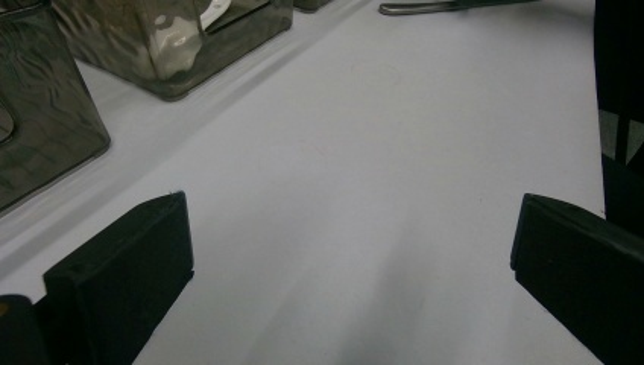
**Question:** Not the pixel distance, the real one: how far is the spot at pixel (488, 104) from the spot at pixel (207, 212)?
**Answer:** 0.222 m

**Question:** Not the pixel distance, the real one: how far is the spot at pixel (70, 104) from the spot at pixel (195, 244)?
**Answer:** 0.090 m

**Question:** Not the pixel distance, the real one: how far is the spot at pixel (189, 196) from the spot at pixel (419, 257)?
**Answer:** 0.121 m

**Question:** Estimate depth: the spot at pixel (70, 104).
**Answer:** 0.156 m

**Question:** Which one is deeper in the image, the spot at pixel (189, 196) or the spot at pixel (271, 67)?
**Answer:** The spot at pixel (271, 67)

